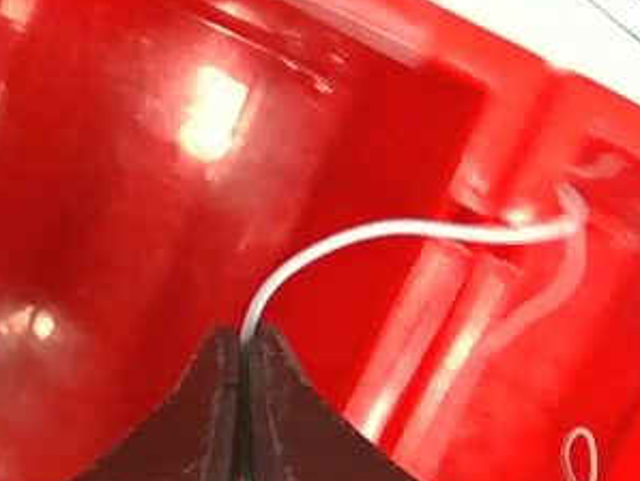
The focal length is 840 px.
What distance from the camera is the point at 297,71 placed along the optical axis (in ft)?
0.728

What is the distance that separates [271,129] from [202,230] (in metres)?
0.033

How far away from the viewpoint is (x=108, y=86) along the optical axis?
8.33 inches

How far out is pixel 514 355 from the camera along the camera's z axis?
0.822ft

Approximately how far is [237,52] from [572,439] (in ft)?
0.496

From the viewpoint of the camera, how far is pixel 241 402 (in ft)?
0.355

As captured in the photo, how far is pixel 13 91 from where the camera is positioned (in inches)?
8.10

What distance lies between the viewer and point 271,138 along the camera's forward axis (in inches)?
8.80

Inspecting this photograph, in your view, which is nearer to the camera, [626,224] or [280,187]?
[280,187]

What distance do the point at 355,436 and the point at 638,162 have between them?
0.102 m

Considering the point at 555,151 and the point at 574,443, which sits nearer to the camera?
the point at 555,151

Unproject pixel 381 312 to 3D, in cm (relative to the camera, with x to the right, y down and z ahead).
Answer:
(1.2, 1.4, 17.0)

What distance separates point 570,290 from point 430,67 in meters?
0.119

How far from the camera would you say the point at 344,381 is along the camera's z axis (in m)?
0.173

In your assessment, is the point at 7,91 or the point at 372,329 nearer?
the point at 372,329

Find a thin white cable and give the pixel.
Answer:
(400,230)

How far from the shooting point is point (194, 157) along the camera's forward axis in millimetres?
220

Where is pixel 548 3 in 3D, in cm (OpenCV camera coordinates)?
(6.5, -6.8, 24.5)
